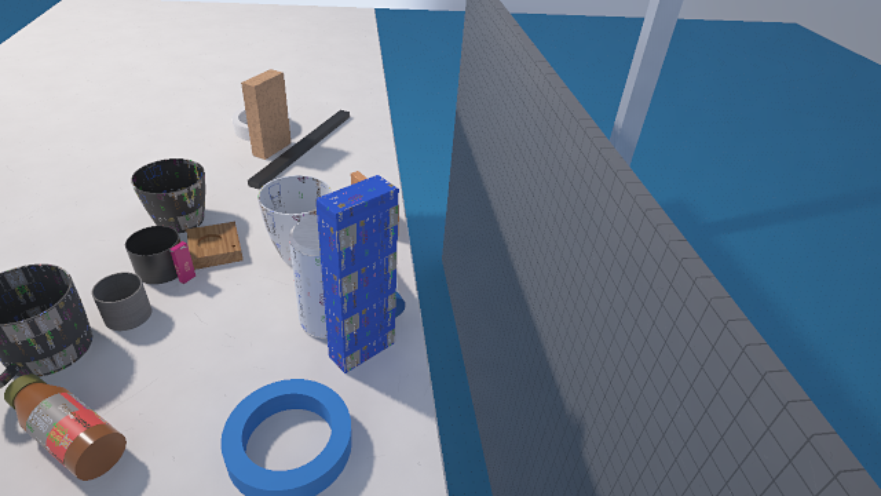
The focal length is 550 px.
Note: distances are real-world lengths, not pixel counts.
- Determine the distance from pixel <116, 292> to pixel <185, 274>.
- 7.1 cm.
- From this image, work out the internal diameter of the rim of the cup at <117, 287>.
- 4.4 cm.
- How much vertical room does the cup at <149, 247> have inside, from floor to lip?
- 4.1 cm.
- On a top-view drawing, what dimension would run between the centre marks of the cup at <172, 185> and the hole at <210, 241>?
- 8.7 cm.
